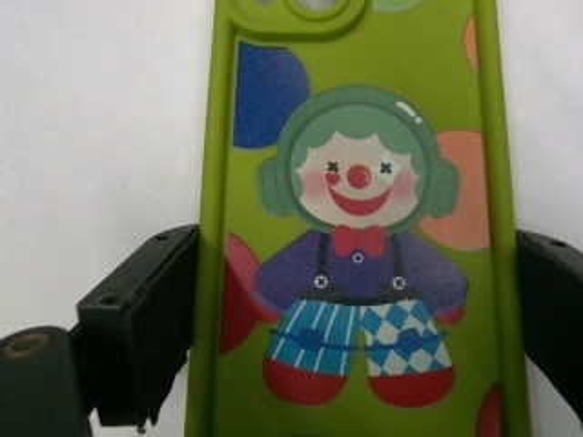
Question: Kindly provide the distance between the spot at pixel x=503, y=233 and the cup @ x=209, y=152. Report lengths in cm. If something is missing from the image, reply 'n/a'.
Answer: n/a

Question: So how far is the spot at pixel x=449, y=244 from the green phone case @ x=356, y=226? Report lengths in cm. If something is missing from the image, reply 'n/a'.
Answer: Around 2.0 centimeters.

Question: Find the depth of the spot at pixel x=327, y=257. Report lengths in cm.
Answer: Around 8.3 centimeters.

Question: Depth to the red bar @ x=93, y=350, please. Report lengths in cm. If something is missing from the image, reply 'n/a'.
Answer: n/a

Question: The spot at pixel x=359, y=55 and the spot at pixel x=492, y=394: distance? Report lengths in cm.
Answer: Around 7.7 centimeters.

